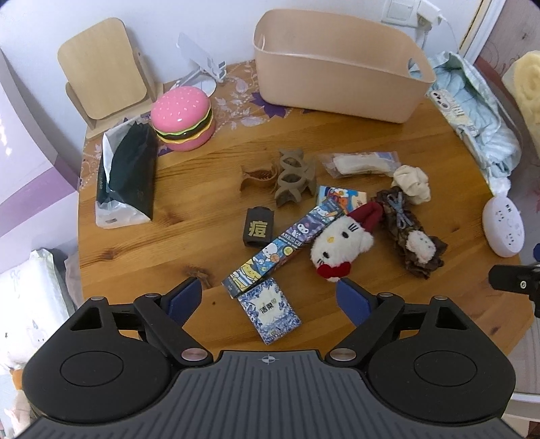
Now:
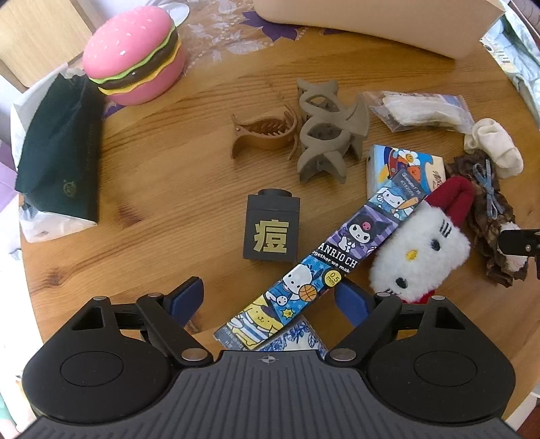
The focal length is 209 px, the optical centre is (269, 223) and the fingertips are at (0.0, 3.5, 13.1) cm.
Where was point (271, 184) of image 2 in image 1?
[261, 206]
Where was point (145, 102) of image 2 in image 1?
[187, 151]
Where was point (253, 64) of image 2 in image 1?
[256, 133]
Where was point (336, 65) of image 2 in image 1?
[307, 136]
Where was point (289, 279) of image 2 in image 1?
[265, 250]
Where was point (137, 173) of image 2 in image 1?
[181, 194]
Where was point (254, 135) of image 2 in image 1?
[253, 178]
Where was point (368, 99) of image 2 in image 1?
[323, 158]
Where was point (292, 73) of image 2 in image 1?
[279, 141]
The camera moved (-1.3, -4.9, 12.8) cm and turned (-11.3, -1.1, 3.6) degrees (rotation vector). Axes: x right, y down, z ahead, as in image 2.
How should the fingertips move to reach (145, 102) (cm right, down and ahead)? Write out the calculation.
Same point in image 1: (187, 151)
Lens distortion: too large to triangulate
Depth ≈ 15.9 cm
Right of the camera ≈ -12.6 cm
Down from the camera ≈ -12.3 cm
Offset = (right, down, depth) - fingertips = (-12.6, -12.3, 15.9) - (0.0, 3.5, 13.1) = (-12.6, -15.8, 2.8) cm
Between the fingers? no
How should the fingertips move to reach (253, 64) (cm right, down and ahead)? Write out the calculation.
Same point in image 1: (256, 133)
Lens distortion: too large to triangulate
Depth ≈ 16.6 cm
Right of the camera ≈ -1.6 cm
Down from the camera ≈ -16.1 cm
Offset = (right, down, depth) - fingertips = (-1.6, -16.1, 16.6) - (0.0, 3.5, 13.1) = (-1.6, -19.6, 3.5) cm
Between the fingers? no
